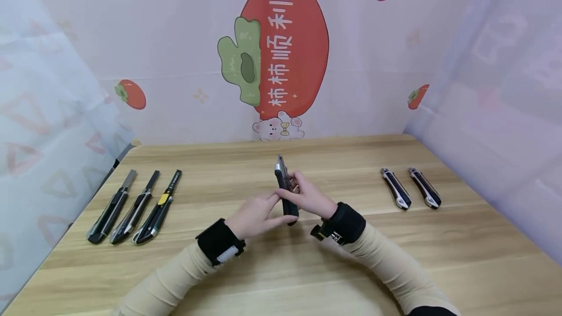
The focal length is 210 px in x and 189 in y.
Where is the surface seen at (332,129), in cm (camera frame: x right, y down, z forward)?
(16.4, -11.0, 72.6)

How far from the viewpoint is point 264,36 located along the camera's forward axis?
0.52 metres

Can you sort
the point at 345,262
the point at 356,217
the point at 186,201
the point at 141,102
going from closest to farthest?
the point at 356,217 < the point at 345,262 < the point at 186,201 < the point at 141,102

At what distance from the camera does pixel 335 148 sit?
729 mm

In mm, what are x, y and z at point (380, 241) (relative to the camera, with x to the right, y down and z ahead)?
(153, 151, 333)

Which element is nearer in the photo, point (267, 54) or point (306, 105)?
point (267, 54)

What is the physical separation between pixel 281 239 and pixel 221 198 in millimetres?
195

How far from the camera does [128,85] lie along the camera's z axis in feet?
1.78

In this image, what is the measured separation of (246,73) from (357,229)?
1.619 ft

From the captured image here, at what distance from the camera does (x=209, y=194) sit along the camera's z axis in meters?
0.54

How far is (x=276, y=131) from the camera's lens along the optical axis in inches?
28.23

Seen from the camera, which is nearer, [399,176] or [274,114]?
[399,176]

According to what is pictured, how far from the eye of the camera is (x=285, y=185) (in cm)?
42.0

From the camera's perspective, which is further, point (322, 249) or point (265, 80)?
point (265, 80)

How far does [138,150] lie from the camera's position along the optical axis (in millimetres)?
658

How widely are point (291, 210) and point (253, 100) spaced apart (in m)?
0.38

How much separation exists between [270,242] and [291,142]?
0.39m

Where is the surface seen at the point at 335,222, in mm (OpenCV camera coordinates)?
(79, 115, 331)

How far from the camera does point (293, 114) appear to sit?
0.68m

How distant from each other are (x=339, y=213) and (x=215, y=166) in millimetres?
424

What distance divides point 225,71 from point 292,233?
48.9cm

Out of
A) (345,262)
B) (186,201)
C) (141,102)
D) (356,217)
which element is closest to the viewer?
(356,217)

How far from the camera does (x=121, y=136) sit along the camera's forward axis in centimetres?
72.2
